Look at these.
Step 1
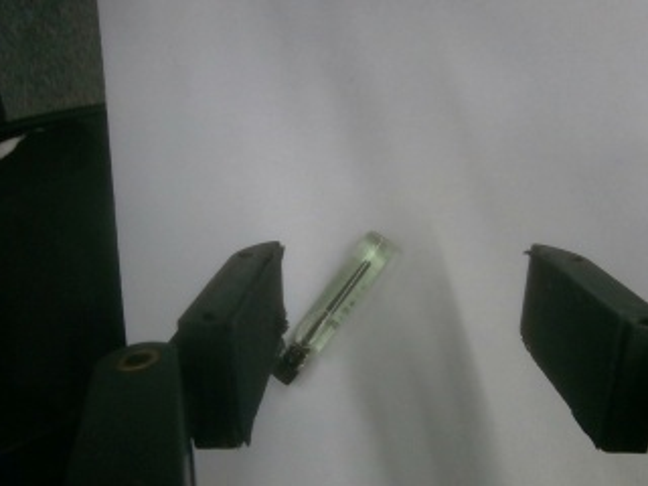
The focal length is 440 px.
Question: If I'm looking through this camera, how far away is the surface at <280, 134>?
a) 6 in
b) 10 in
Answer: a) 6 in

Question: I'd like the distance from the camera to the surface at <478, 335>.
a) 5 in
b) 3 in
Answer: a) 5 in

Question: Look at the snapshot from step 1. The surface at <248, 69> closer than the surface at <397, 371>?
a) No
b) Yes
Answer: a) No

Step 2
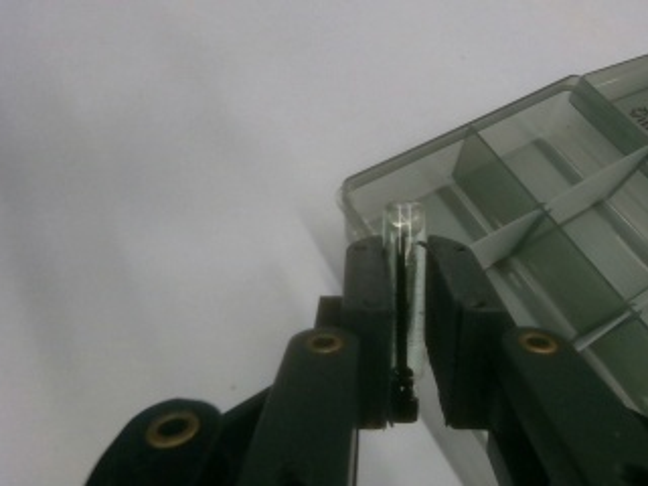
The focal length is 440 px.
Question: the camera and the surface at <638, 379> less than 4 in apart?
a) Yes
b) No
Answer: b) No

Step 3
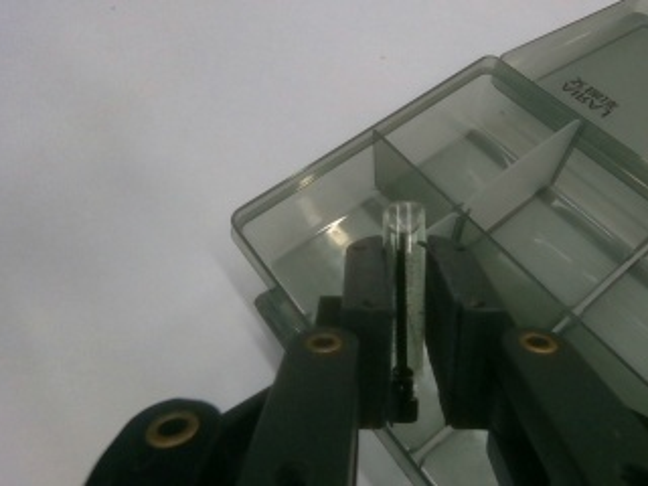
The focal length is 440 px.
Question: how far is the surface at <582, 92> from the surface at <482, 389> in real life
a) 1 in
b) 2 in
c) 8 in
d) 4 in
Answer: c) 8 in

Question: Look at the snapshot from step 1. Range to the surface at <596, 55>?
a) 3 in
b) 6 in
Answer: b) 6 in

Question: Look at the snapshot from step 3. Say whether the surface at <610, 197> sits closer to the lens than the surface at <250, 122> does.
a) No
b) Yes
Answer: b) Yes

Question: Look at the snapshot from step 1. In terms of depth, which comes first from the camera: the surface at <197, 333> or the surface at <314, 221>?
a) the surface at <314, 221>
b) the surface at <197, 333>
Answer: b) the surface at <197, 333>

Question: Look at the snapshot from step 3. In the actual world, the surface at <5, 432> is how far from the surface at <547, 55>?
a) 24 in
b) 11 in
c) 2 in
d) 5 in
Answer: b) 11 in

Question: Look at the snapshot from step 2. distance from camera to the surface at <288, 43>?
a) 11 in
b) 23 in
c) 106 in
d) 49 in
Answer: a) 11 in

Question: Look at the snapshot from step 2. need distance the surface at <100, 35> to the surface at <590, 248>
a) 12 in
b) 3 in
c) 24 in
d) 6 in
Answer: a) 12 in

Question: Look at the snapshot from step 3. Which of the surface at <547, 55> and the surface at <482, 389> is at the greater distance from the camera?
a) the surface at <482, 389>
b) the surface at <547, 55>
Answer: b) the surface at <547, 55>

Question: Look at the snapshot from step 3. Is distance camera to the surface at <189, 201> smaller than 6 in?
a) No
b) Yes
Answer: a) No

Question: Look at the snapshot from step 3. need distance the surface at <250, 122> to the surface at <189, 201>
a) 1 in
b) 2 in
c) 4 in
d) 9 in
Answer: b) 2 in

